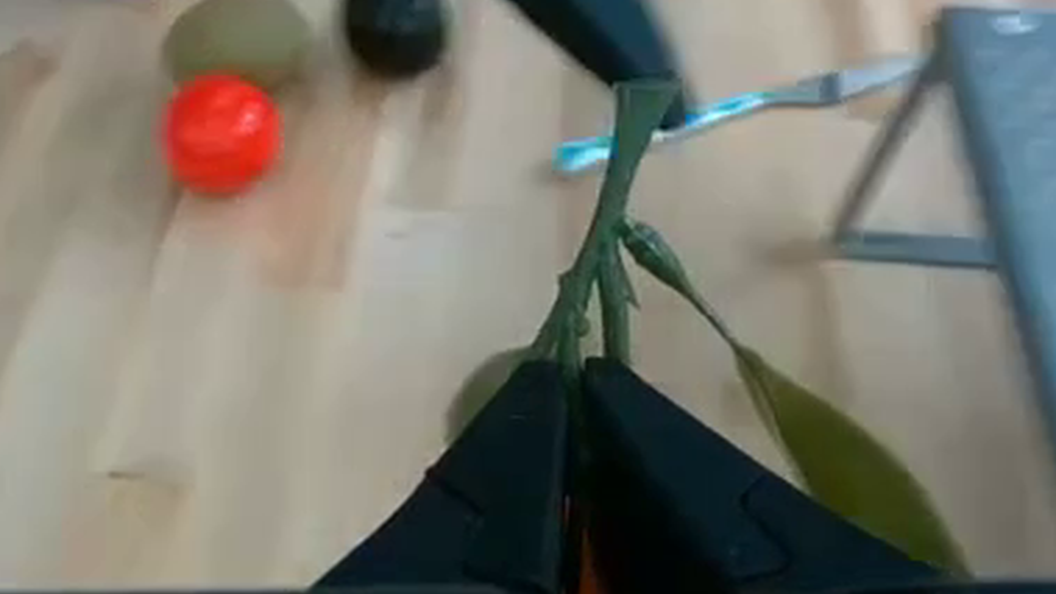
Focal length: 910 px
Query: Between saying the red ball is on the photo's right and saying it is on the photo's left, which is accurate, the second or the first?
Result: the second
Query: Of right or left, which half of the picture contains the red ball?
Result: left
